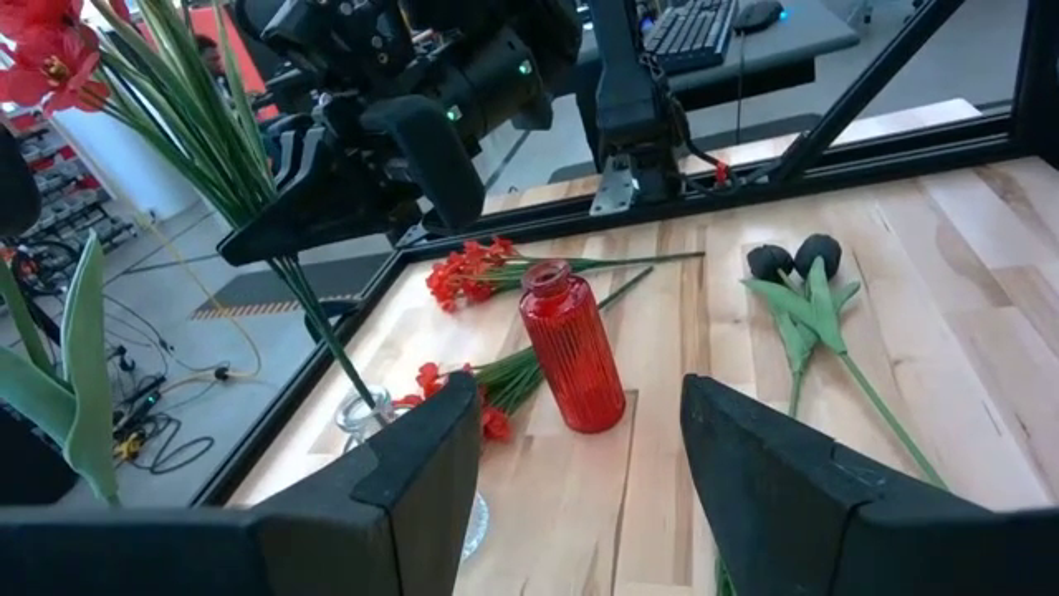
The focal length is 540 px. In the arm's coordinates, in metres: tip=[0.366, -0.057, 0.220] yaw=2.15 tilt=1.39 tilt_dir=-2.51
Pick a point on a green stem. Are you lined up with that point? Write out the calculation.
Green stem: at (848, 361)
Where the gripper would land if lowered vertically: below the picture
Error right in the picture ~ 0.160 m
Error up in the picture ~ 0.216 m
Picture right, in the arm's axes = (cos(yaw), sin(yaw)) = (cos(2.15), sin(2.15)) = (-0.547, 0.837)
Picture up, in the arm's axes = (-sin(yaw), cos(yaw)) = (-0.837, -0.547)
Move = error right * picture right + error up * picture up = 0.160 * (-0.547, 0.837) + 0.216 * (-0.837, -0.547) = (-0.268, 0.016) m
Goal = tip + move = (0.366, -0.057) + (-0.268, 0.016) = (0.098, -0.041) m
Distance to move = sqrt((-0.268)**2 + 0.016**2) = 0.268 m
Lined up (within 0.02 m)? 0.268 >= 0.02, so no
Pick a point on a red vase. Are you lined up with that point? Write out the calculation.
Red vase: at (556, 307)
Where the gripper would land if lowered vertically: below the picture
Error right in the picture ~ -0.027 m
Error up in the picture ~ 0.224 m
Picture right, in the arm's axes = (cos(yaw), sin(yaw)) = (cos(2.15), sin(2.15)) = (-0.547, 0.837)
Picture up, in the arm's axes = (-sin(yaw), cos(yaw)) = (-0.837, -0.547)
Move = error right * picture right + error up * picture up = -0.027 * (-0.547, 0.837) + 0.224 * (-0.837, -0.547) = (-0.173, -0.145) m
Goal = tip + move = (0.366, -0.057) + (-0.173, -0.145) = (0.193, -0.202) m
Distance to move = sqrt((-0.173)**2 + (-0.145)**2) = 0.226 m
Lined up (within 0.02 m)? 0.226 >= 0.02, so no
